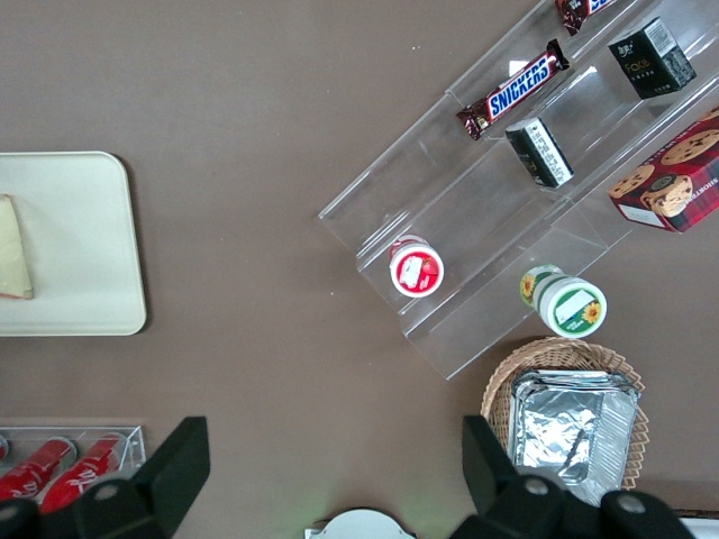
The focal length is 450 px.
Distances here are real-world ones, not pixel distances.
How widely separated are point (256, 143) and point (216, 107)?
6.6 centimetres

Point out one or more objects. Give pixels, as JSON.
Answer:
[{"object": "tray", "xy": [67, 248]}, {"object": "sandwich", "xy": [12, 264]}]

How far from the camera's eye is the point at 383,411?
68.1 centimetres

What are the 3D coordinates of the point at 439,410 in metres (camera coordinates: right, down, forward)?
(0.112, 0.221, 0.682)

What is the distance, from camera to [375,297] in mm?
638

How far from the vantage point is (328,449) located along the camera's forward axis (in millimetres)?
701

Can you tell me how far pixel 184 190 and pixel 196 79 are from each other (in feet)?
0.467

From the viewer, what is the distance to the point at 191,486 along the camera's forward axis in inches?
5.05

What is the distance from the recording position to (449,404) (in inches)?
26.76

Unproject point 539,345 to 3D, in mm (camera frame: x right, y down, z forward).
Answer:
(241, 110, 620)

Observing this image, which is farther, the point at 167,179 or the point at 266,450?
the point at 266,450

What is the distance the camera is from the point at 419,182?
1.947ft

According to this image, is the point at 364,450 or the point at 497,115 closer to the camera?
the point at 497,115

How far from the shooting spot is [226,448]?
70.3cm

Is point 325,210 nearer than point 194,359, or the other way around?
point 325,210

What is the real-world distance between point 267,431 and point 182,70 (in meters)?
0.527

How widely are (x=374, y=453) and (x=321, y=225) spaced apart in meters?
0.369

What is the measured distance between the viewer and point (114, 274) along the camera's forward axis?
2.072 feet
